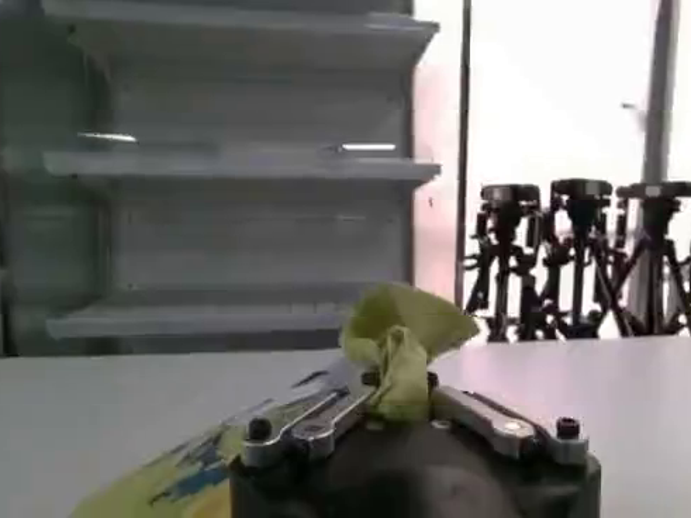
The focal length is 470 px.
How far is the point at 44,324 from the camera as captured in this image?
1065mm

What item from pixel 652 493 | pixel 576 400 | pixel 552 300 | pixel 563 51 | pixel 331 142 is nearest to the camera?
pixel 652 493

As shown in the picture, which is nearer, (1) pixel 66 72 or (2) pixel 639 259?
(1) pixel 66 72

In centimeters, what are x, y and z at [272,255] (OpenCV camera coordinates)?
(-22.1, -1.1, 143.7)

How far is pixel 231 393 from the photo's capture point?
49.3cm

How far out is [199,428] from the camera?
0.415 m

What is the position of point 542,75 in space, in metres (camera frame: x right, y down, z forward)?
(0.746, -0.695, 1.718)

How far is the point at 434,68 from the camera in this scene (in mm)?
1635

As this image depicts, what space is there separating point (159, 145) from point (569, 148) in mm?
1466

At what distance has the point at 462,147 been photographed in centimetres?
101.2

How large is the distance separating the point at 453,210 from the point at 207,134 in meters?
0.828

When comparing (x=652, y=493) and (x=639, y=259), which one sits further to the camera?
(x=639, y=259)

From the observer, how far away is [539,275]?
133.0 centimetres

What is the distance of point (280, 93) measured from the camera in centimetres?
142.9

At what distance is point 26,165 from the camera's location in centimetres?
100.6

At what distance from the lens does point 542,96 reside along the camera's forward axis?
5.660 feet

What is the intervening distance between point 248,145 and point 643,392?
1.232m

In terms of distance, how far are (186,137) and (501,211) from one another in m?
0.946

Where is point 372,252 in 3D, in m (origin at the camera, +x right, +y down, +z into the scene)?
(0.086, -0.020, 1.473)

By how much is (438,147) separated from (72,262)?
1.177 meters

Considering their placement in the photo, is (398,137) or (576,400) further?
(398,137)

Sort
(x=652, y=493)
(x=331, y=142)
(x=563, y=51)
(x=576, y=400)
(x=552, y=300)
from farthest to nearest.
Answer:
(x=563, y=51)
(x=331, y=142)
(x=552, y=300)
(x=576, y=400)
(x=652, y=493)

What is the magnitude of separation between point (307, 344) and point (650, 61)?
1724 millimetres
